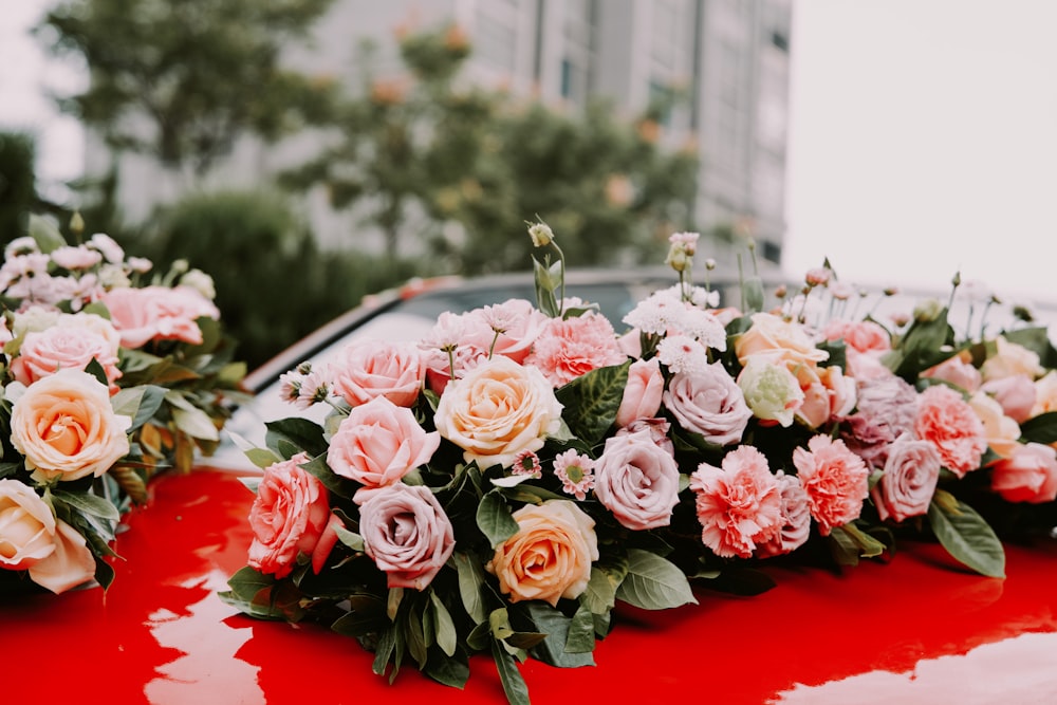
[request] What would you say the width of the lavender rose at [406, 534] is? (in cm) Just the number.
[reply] 6.3
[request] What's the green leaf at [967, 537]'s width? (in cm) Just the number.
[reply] 3.5
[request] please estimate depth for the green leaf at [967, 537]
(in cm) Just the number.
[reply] 101.4
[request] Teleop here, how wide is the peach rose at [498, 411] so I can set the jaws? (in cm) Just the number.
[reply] 7.5
